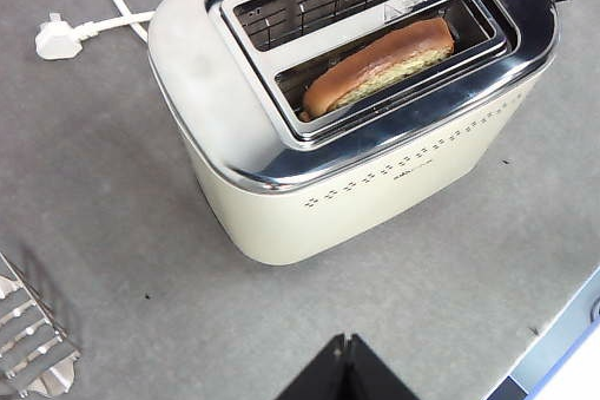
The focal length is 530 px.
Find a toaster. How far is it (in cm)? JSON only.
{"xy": [244, 37], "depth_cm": 31.6}
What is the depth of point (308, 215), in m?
0.352
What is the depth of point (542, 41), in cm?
33.6
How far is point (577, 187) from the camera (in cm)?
51.9
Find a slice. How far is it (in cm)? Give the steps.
Position in the image: (414, 47)
Edge pixels: (303, 100), (449, 30)
Apparent size = √((449 - 303)² + (100 - 30)²) = 162 px
True size ≈ 9.9 cm
Depth = focal length · true size / apparent size = 530 · 9.9 / 162 = 32.4 cm
